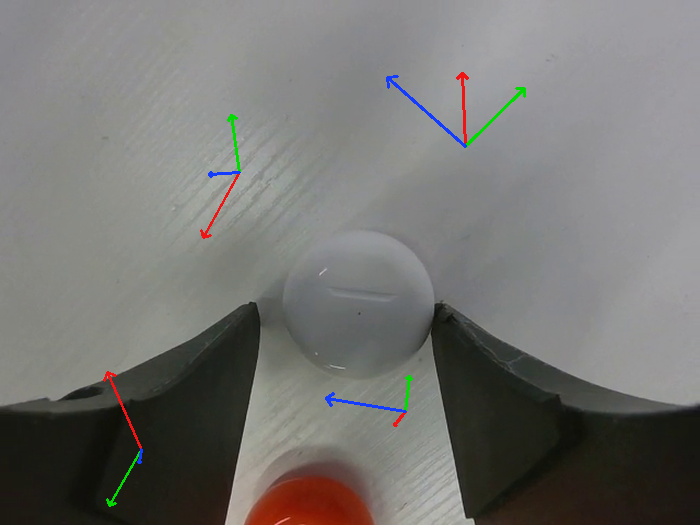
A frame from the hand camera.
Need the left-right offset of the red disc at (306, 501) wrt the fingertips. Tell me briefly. Maybe 1.3 centimeters to the left.
